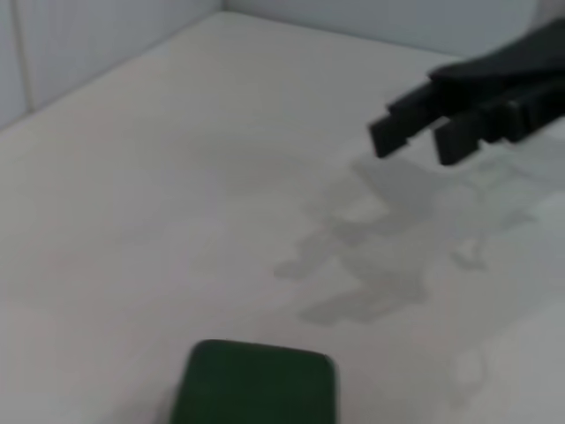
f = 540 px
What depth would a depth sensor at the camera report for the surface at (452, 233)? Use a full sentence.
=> Along the camera's viewing axis, the surface at (452, 233) is 376 millimetres out.
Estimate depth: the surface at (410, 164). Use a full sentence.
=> The distance from the camera to the surface at (410, 164) is 449 millimetres.
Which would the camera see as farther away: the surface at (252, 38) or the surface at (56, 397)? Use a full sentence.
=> Between the surface at (252, 38) and the surface at (56, 397), the greater distance from the camera belongs to the surface at (252, 38).
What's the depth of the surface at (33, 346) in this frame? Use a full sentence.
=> Along the camera's viewing axis, the surface at (33, 346) is 266 millimetres out.
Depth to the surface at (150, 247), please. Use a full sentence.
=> The surface at (150, 247) has a depth from the camera of 334 millimetres.
